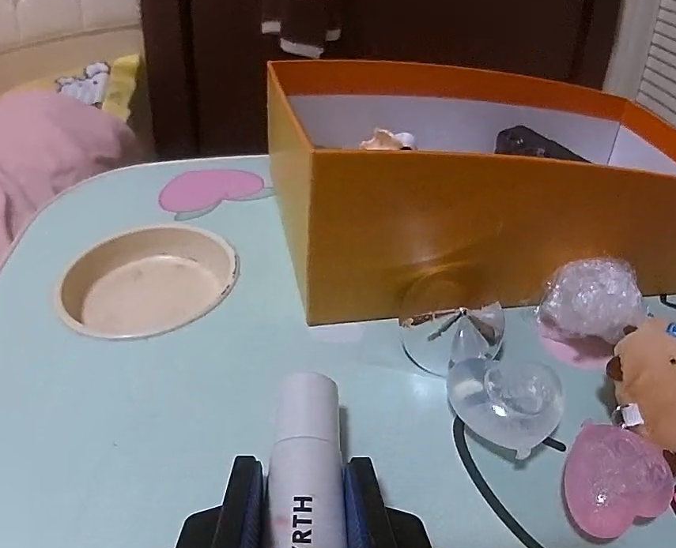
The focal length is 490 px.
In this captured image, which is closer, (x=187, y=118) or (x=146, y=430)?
(x=146, y=430)

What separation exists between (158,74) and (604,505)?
2.511 ft

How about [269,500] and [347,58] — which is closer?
[269,500]

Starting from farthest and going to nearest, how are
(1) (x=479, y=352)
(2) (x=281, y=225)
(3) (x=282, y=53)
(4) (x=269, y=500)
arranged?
1. (3) (x=282, y=53)
2. (2) (x=281, y=225)
3. (1) (x=479, y=352)
4. (4) (x=269, y=500)

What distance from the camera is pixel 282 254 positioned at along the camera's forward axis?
0.206m

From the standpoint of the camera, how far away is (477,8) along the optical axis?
683 millimetres

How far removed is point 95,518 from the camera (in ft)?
0.344

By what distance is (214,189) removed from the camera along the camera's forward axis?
25.5 cm

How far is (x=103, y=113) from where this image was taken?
562 millimetres

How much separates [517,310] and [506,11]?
71.1cm

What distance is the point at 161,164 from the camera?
0.919 ft

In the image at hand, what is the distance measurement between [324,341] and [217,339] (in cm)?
3.7

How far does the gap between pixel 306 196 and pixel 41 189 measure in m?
0.395

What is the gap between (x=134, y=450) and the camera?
0.124 meters

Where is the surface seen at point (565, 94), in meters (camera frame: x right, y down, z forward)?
(0.140, -0.115, 0.263)

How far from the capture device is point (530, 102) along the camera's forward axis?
26.3 cm

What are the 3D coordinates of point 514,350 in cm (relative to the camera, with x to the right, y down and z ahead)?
(6.5, 2.7, 16.8)

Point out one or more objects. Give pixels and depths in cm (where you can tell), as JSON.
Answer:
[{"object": "white tube", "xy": [304, 524], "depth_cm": 9.3}, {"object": "clear heart", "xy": [510, 402]}, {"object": "pink heart", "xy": [612, 491], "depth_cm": 11.0}, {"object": "plush toy", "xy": [670, 384], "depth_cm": 12.1}, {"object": "orange box", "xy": [502, 223], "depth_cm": 15.8}, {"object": "mint table", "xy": [81, 445], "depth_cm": 12.3}]
